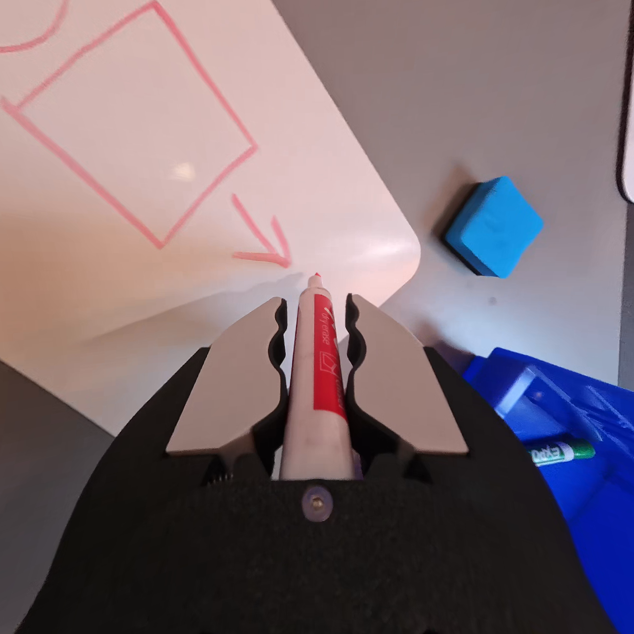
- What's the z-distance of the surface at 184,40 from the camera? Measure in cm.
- Roughly 13.2 cm
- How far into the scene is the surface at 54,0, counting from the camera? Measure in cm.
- Roughly 11.8 cm
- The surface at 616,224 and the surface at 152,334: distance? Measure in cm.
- Roughly 36.5 cm
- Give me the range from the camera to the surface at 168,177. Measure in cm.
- Roughly 14.3 cm
